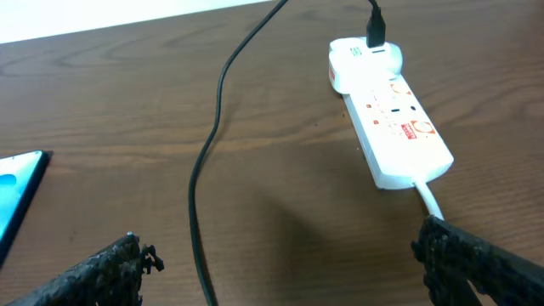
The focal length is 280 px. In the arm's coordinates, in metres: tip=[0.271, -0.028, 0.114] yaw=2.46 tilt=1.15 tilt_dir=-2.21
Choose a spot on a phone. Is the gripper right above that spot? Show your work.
Phone: pixel (23, 167)
Going straight down, the gripper lands: below the picture
Offset right in the picture ≈ -0.284 m
Offset up in the picture ≈ 0.147 m
Picture right, in the arm's axes = (cos(yaw), sin(yaw)) = (cos(2.46), sin(2.46)) = (-0.777, 0.630)
Picture up, in the arm's axes = (-sin(yaw), cos(yaw)) = (-0.630, -0.777)
Move = offset right × picture right + offset up × picture up = -0.284 × (-0.777, 0.630) + 0.147 × (-0.630, -0.777) = (0.128, -0.293) m
New position = tip + move = (0.271, -0.028) + (0.128, -0.293) = (0.399, -0.321) m
Length of the move = √(0.128² + (-0.293)²) = 0.320 m
Lined up (within 0.02 m)? 0.320 ≥ 0.02, so no
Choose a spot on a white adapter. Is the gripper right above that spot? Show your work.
White adapter: pixel (405, 149)
Going straight down, the gripper lands: below the picture
Offset right in the picture ≈ 0.104 m
Offset up in the picture ≈ 0.116 m
Picture right, in the arm's axes = (cos(yaw), sin(yaw)) = (cos(2.46), sin(2.46)) = (-0.777, 0.630)
Picture up, in the arm's axes = (-sin(yaw), cos(yaw)) = (-0.630, -0.777)
Move = offset right × picture right + offset up × picture up = 0.104 × (-0.777, 0.630) + 0.116 × (-0.630, -0.777) = (-0.154, -0.025) m
New position = tip + move = (0.271, -0.028) + (-0.154, -0.025) = (0.117, -0.053) m
Length of the move = √((-0.154)² + (-0.025)²) = 0.156 m
Lined up (within 0.02 m)? 0.156 ≥ 0.02, so no
